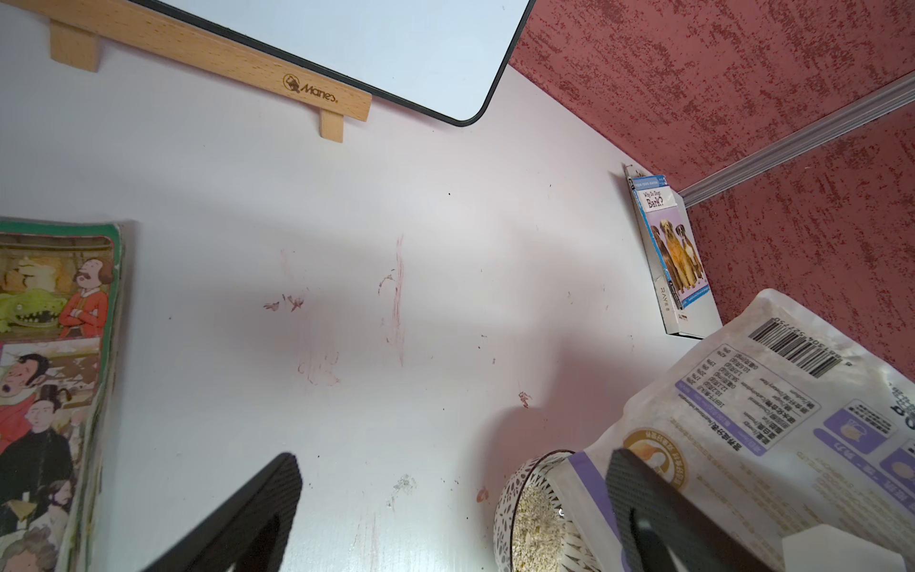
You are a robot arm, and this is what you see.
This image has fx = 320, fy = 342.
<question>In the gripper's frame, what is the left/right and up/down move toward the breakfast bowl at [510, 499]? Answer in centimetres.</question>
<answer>Translate 3.9 cm to the right and 14.3 cm down.</answer>
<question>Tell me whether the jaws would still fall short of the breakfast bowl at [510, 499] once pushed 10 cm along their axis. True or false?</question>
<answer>false</answer>
